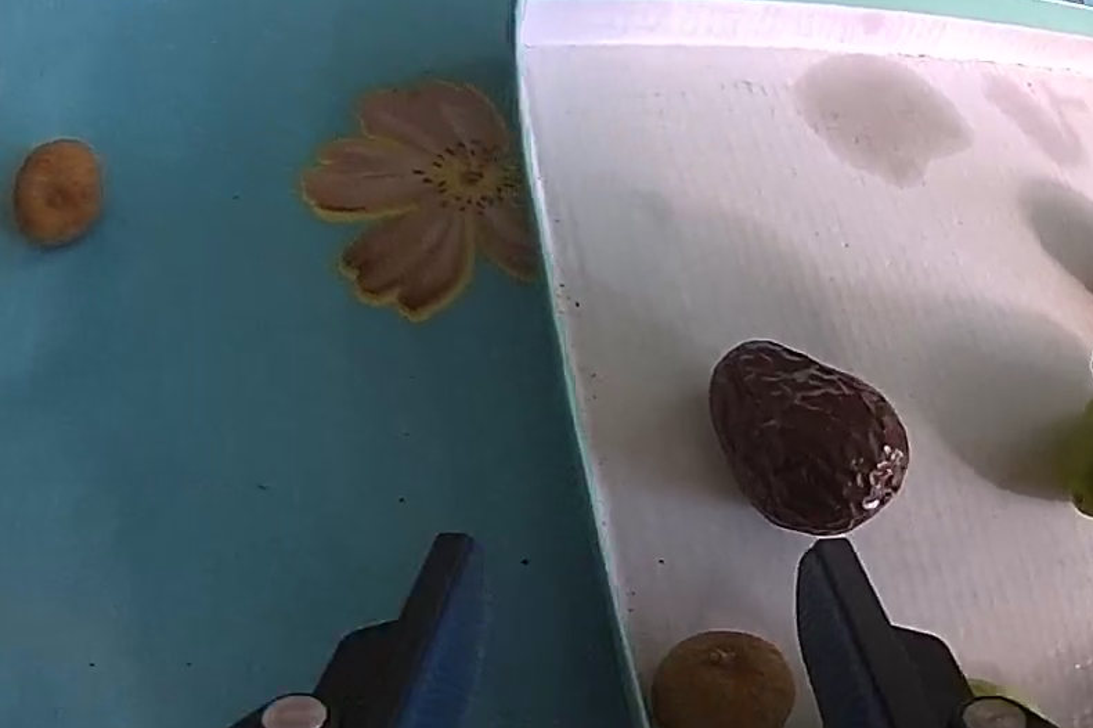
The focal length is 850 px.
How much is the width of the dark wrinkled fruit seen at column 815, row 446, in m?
I'd say 0.04 metres.
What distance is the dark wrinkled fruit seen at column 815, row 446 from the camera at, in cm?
Around 16 centimetres.
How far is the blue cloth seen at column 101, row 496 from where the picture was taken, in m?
The depth is 0.15 metres.
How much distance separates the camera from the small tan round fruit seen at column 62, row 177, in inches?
Around 7 inches.
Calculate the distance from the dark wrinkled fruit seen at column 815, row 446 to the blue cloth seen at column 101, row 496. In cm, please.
Close to 15 centimetres.
